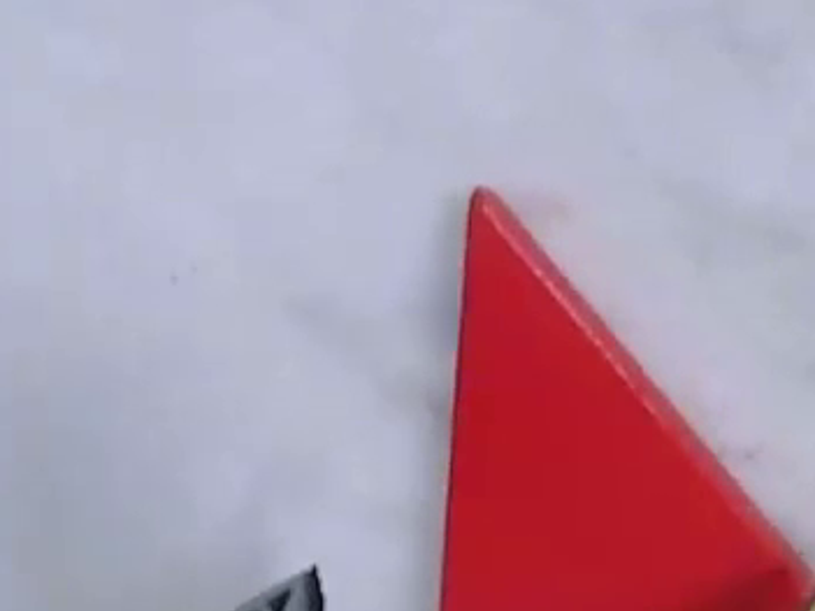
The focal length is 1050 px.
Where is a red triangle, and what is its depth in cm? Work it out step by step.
Location: (623, 588)
Edges: (446, 525), (793, 549)
Span in pixels = √((793 - 446)² + (549 - 525)²) = 348 px
Physical span ≈ 4.4 cm
Distance from the camera = focal length × physical span / span in pixels = 1050 × 4.4 / 348 = 13.3 cm
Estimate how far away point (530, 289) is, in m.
0.129
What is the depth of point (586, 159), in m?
0.134
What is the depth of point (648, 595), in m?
0.133
